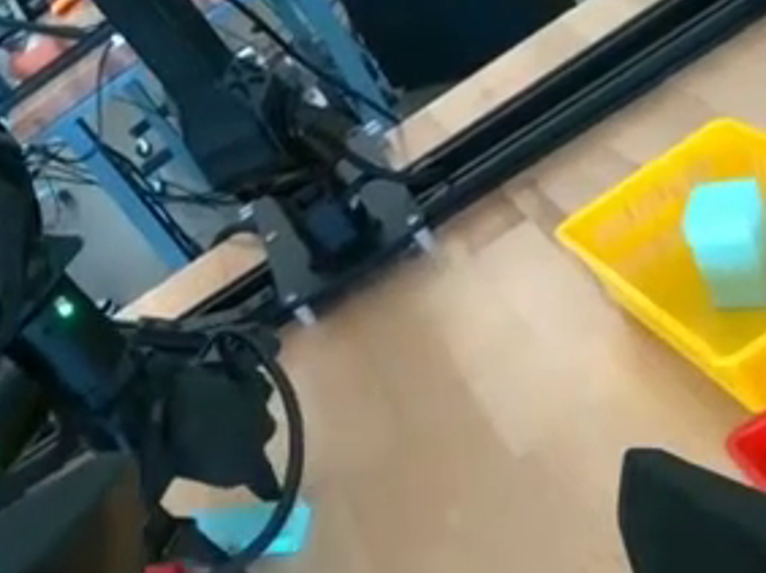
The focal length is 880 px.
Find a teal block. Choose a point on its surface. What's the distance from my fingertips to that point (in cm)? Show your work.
Where the fingertips would meet: pixel (398, 490), depth ~ 10.9 cm
Teal block: pixel (726, 243), depth ~ 42.0 cm
Forward = object depth - fingertip depth = 42.0 - 10.9 = 31.1 cm
Right of the fingertips ~ 18.9 cm
Down from the fingertips ~ -6.6 cm
Straight-line distance = sqrt(forward**2 + right**2 + down**2) = sqrt(31.1**2 + 18.9**2 + (-6.6)**2) = 37.0 cm
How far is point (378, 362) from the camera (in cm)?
59.0
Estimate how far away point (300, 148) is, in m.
0.620
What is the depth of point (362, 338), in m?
0.619
